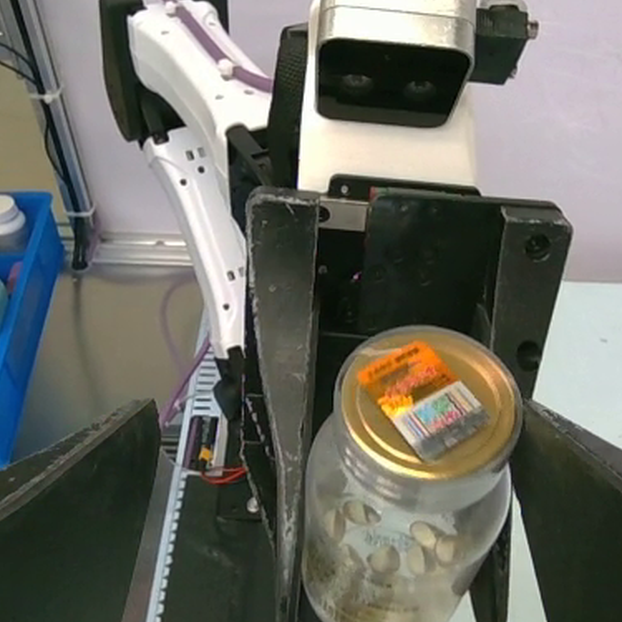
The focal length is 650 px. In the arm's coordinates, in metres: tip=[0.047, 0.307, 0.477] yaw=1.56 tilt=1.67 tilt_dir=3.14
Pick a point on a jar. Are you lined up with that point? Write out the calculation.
Jar: pixel (407, 468)
Going straight down, the gripper lands at: (330, 409)
Offset right in the image ≈ 0.015 m
Offset up in the image ≈ -0.020 m
Image right, in the arm's axes = (cos(yaw), sin(yaw)) = (cos(1.56), sin(1.56)) = (0.011, 1.000)
Image up, in the arm's axes = (-sin(yaw), cos(yaw)) = (-1.000, 0.011)
Move = offset right × image right + offset up × image up = 0.015 × (0.011, 1.000) + (-0.020) × (-1.000, 0.011) = (0.020, 0.015) m
New position = tip + move = (0.047, 0.307) + (0.020, 0.015) = (0.067, 0.322) m
Length of the move = √(0.020² + 0.015²) = 0.025 m
Lined up (within 0.02 m)? 0.025 ≥ 0.02, so no
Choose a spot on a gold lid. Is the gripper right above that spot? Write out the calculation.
Gold lid: pixel (478, 369)
Going straight down, the gripper lands at: (330, 409)
Offset right in the image ≈ 0.033 m
Offset up in the image ≈ 0.004 m
Image right, in the arm's axes = (cos(yaw), sin(yaw)) = (cos(1.56), sin(1.56)) = (0.011, 1.000)
Image up, in the arm's axes = (-sin(yaw), cos(yaw)) = (-1.000, 0.011)
Move = offset right × image right + offset up × image up = 0.033 × (0.011, 1.000) + 0.004 × (-1.000, 0.011) = (-0.004, 0.033) m
New position = tip + move = (0.047, 0.307) + (-0.004, 0.033) = (0.043, 0.340) m
Length of the move = √((-0.004)² + 0.033²) = 0.033 m
Lined up (within 0.02 m)? 0.033 ≥ 0.02, so no
